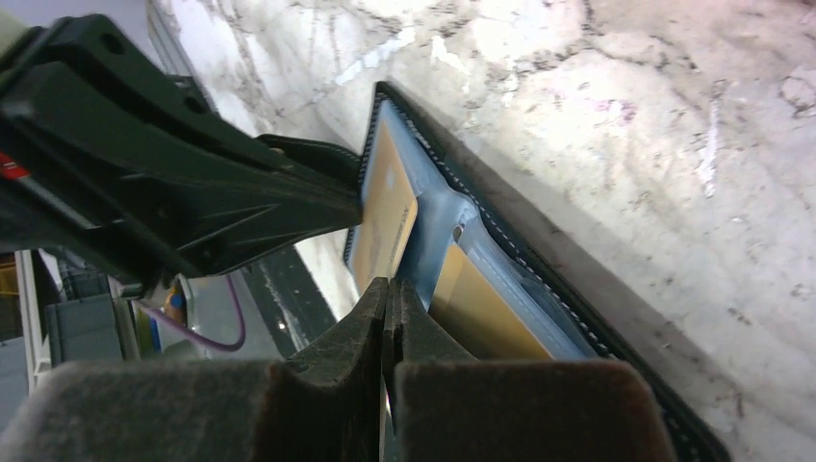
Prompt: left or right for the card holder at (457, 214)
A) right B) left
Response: A

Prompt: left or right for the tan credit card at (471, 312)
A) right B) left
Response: A

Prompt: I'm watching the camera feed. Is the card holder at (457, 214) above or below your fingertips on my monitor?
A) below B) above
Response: B

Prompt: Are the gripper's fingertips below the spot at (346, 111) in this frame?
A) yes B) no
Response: A

